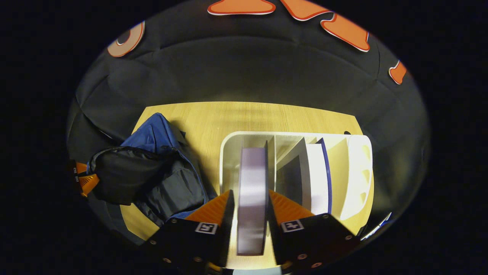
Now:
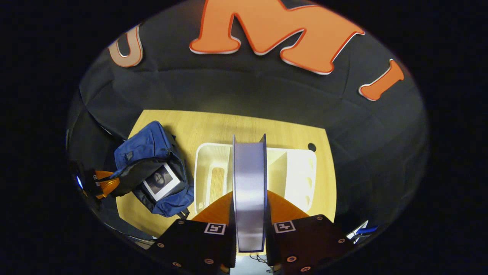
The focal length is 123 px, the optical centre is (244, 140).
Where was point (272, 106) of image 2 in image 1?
[305, 87]
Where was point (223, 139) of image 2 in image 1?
[248, 131]
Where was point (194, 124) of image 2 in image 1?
[209, 116]
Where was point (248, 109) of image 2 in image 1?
[276, 92]
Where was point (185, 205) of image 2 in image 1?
hidden
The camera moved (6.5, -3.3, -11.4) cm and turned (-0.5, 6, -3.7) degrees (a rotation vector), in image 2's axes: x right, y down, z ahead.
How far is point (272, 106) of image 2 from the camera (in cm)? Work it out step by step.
Match in image 1: (305, 87)
Lens distortion: too large to triangulate
Depth by eye ≈ 46.6 cm
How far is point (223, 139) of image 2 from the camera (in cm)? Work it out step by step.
Match in image 1: (248, 131)
Lens distortion: small
Corrected for the turn = (248, 131) rotated by (0.5, -6, 3.7) degrees = (236, 130)
Parallax in x = 236 − 223 = 13 px
Pixels from centre = 236 − 244 = -8 px
Depth = (focal length × move right − pixels from centre × move ahead) / parallax = (123 × 6.5 − (-8) × (-11.4)) / 13 = (799.5 − 91.2) / 13 = 708.3 / 13 = 54.5 cm
